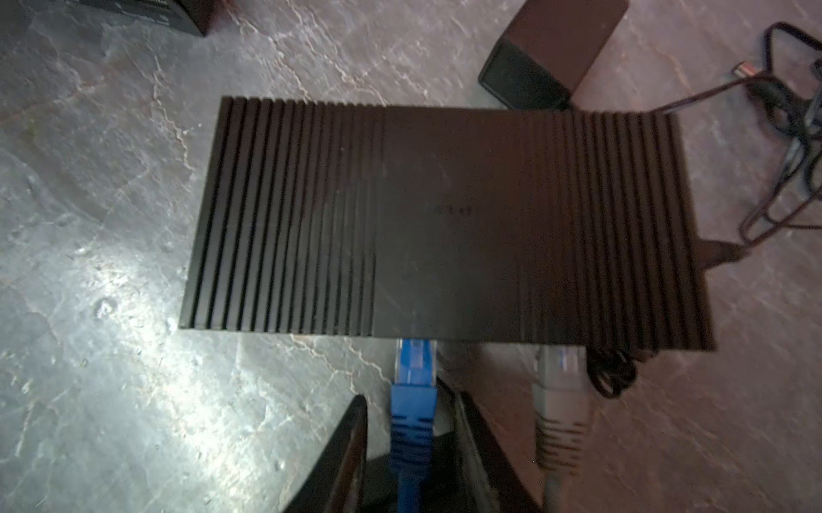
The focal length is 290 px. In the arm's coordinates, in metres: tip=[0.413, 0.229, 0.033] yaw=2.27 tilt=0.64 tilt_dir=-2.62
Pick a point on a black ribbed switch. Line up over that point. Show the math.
Black ribbed switch: at (444, 222)
Going straight down, the gripper lands at: (402, 413)
Gap right in the image ≈ 0.011 m
Gap up in the image ≈ 0.055 m
Image right, in the arm's axes = (cos(yaw), sin(yaw)) = (cos(2.27), sin(2.27)) = (-0.644, 0.765)
Image up, in the arm's axes = (-sin(yaw), cos(yaw)) = (-0.765, -0.644)
Move = gap right * image right + gap up * image up = 0.011 * (-0.644, 0.765) + 0.055 * (-0.765, -0.644) = (-0.049, -0.027) m
Target = tip + move = (0.413, 0.229) + (-0.049, -0.027) = (0.364, 0.202) m
Length of the move = sqrt((-0.049)^2 + (-0.027)^2) = 0.056 m
Lined up to begin with (within 0.02 m)? 0.056 >= 0.02, so no
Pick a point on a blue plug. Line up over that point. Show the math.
Blue plug: at (412, 390)
Going straight down, the gripper lands at: (402, 413)
Gap right in the image ≈ 0.001 m
Gap up in the image ≈ 0.011 m
Image right, in the arm's axes = (cos(yaw), sin(yaw)) = (cos(2.27), sin(2.27)) = (-0.644, 0.765)
Image up, in the arm's axes = (-sin(yaw), cos(yaw)) = (-0.765, -0.644)
Move = gap right * image right + gap up * image up = 0.001 * (-0.644, 0.765) + 0.011 * (-0.765, -0.644) = (-0.009, -0.006) m
Target = tip + move = (0.413, 0.229) + (-0.009, -0.006) = (0.404, 0.223) m
Length of the move = sqrt((-0.009)^2 + (-0.006)^2) = 0.011 m
Lined up to begin with (within 0.02 m)? 0.011 < 0.02, so yes
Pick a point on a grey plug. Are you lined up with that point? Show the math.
Grey plug: at (561, 400)
Going straight down, the gripper lands at: (402, 413)
Gap right in the image ≈ 0.043 m
Gap up in the image ≈ 0.007 m
Image right, in the arm's axes = (cos(yaw), sin(yaw)) = (cos(2.27), sin(2.27)) = (-0.644, 0.765)
Image up, in the arm's axes = (-sin(yaw), cos(yaw)) = (-0.765, -0.644)
Move = gap right * image right + gap up * image up = 0.043 * (-0.644, 0.765) + 0.007 * (-0.765, -0.644) = (-0.033, 0.028) m
Target = tip + move = (0.413, 0.229) + (-0.033, 0.028) = (0.380, 0.257) m
Length of the move = sqrt((-0.033)^2 + 0.028^2) = 0.043 m
Lined up (within 0.02 m)? 0.043 >= 0.02, so no
